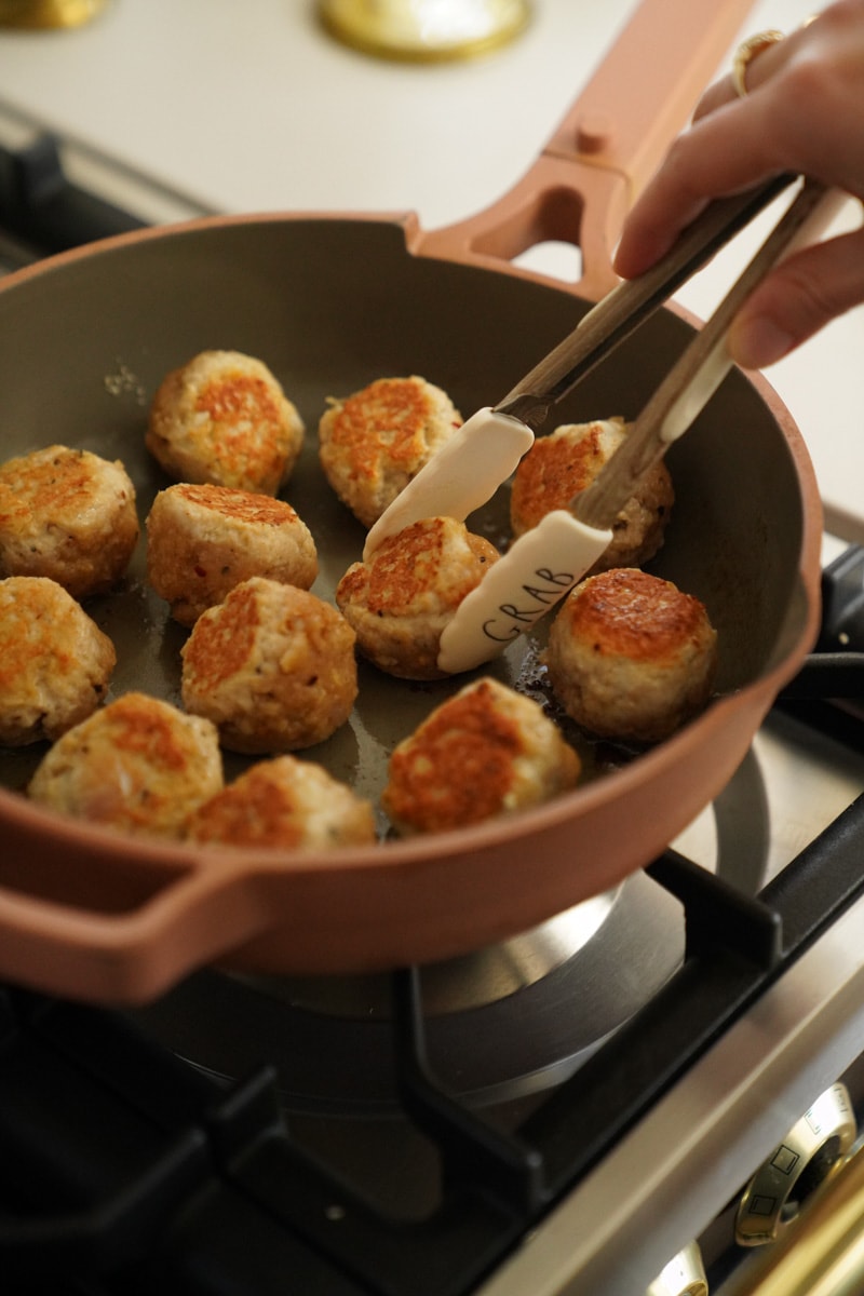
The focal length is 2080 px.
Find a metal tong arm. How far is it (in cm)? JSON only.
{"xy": [687, 377], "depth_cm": 57.3}
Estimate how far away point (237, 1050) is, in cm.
58.8
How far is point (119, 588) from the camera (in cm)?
68.9
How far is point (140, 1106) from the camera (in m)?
0.532
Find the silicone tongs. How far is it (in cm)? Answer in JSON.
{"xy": [636, 455], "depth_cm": 57.7}
